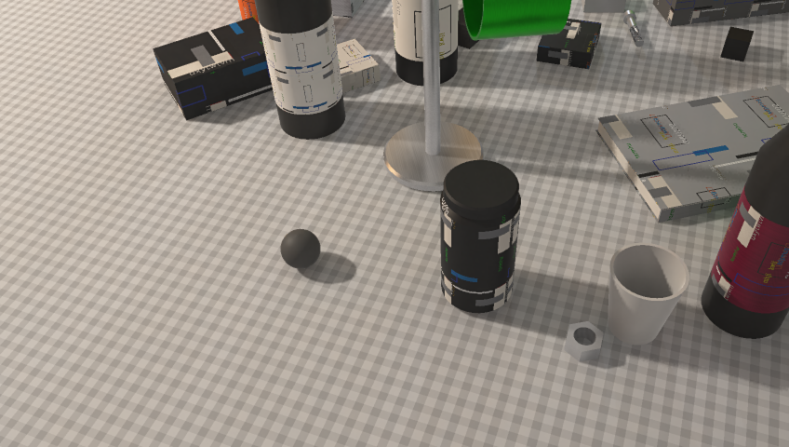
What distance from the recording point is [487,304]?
0.71 metres

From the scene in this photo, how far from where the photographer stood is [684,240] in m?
0.79

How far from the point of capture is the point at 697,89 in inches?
38.23

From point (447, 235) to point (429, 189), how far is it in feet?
0.63

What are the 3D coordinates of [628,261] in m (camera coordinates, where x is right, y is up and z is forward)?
(0.222, -0.036, 0.686)

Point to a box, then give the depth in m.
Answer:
(570, 45), 1.016 m

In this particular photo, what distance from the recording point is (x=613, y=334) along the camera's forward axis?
0.70 m

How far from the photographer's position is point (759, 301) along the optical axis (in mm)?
654

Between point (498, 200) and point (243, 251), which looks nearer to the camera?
point (498, 200)

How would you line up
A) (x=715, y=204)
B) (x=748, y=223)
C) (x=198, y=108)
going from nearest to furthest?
(x=748, y=223) < (x=715, y=204) < (x=198, y=108)

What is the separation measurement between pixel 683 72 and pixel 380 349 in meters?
0.61

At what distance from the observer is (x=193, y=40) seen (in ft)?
3.32

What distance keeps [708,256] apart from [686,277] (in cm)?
14.1

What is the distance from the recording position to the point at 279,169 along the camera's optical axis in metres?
0.90

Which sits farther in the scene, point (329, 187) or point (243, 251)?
point (329, 187)

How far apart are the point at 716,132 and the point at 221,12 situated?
0.78 metres

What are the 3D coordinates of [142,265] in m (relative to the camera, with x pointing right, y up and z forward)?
(-0.278, -0.047, 0.801)

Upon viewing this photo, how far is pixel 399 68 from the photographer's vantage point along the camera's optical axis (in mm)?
1016
